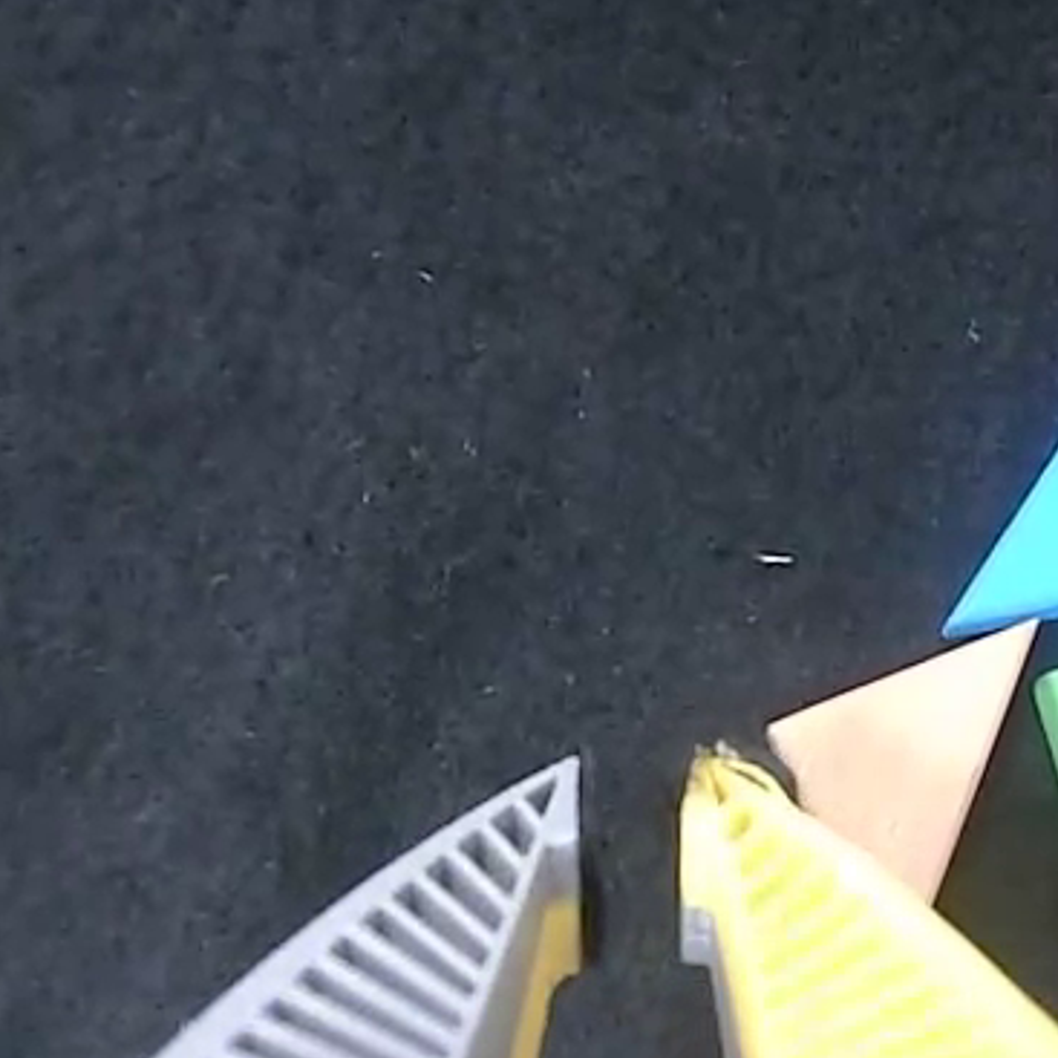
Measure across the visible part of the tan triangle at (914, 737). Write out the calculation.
Actual size ≈ 1.9 cm
Edge pixels: (823, 703), (985, 764)
Size in pixels = √((985 − 823)² + (764 − 703)²) = 173 px
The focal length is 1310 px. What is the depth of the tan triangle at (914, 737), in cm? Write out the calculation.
Distance from the camera = focal length × actual size / size in pixels = 1310 × 1.9 / 173 = 14.4 cm
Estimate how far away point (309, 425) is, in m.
0.17
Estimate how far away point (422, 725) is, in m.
0.16
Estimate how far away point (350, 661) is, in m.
0.16
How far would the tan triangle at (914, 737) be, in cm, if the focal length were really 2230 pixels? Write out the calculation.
Distance from the camera = focal length × actual size / size in pixels = 2230 × 1.9 / 173 = 24.5 cm
